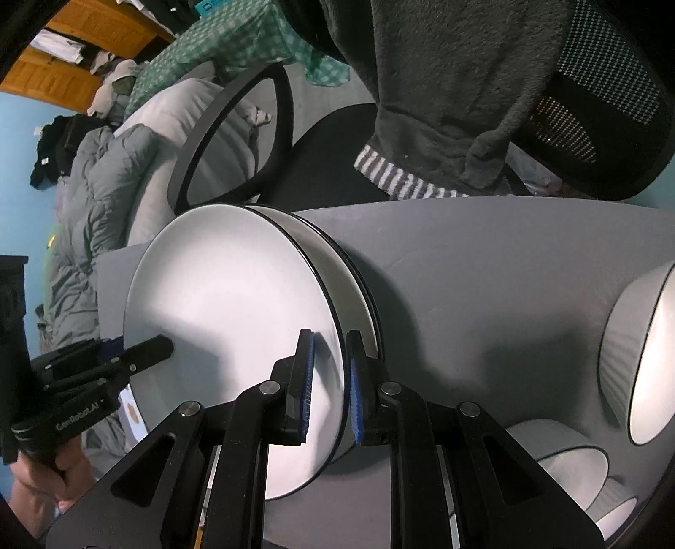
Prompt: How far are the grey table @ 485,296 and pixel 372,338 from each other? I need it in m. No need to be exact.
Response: 0.07m

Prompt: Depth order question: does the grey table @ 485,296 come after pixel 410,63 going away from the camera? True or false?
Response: false

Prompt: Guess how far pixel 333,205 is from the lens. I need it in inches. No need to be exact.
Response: 15in

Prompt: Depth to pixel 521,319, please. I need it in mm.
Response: 117mm

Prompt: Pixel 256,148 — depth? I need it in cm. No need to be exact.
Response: 99cm

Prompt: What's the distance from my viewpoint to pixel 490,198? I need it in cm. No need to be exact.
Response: 12cm

